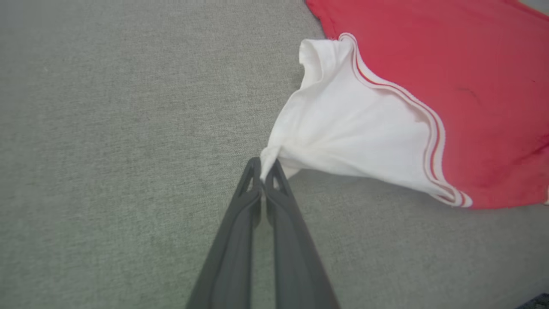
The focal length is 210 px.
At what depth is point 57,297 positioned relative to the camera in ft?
0.340

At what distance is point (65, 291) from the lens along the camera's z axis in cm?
10.5

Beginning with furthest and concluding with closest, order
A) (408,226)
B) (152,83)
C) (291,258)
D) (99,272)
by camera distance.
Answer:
(152,83)
(408,226)
(99,272)
(291,258)

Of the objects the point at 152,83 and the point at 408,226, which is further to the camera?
the point at 152,83

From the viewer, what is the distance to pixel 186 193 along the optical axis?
12.9 cm

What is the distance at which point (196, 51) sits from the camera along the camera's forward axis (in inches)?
7.19

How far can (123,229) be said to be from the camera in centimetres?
11.9

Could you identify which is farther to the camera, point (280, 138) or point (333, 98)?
point (333, 98)

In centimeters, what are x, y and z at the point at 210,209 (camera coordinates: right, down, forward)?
(-3.8, 3.7, 12.7)

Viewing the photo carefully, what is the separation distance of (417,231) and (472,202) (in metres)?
0.048

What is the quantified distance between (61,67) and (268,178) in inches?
8.36

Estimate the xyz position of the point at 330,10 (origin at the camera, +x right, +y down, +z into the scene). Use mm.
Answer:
(61, -146, 219)

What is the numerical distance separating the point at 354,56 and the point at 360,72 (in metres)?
0.015

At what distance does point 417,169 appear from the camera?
0.139 m

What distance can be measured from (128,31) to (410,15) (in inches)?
11.80

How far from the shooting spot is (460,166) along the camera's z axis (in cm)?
14.9

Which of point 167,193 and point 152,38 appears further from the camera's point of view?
point 152,38

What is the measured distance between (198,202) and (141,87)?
0.104m

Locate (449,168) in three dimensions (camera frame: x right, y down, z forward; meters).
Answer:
(0.127, 0.014, 0.147)

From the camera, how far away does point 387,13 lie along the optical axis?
0.228 metres

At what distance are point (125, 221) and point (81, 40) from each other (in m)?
0.186

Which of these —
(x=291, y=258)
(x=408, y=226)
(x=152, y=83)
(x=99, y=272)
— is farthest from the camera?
(x=152, y=83)

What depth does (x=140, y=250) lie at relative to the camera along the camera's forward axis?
116 mm
